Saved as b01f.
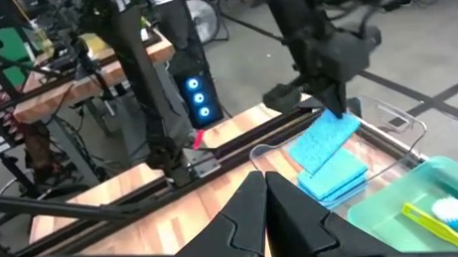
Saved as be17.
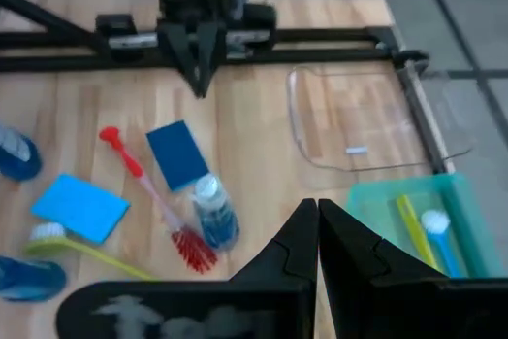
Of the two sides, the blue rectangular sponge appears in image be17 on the left.
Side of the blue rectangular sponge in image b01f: right.
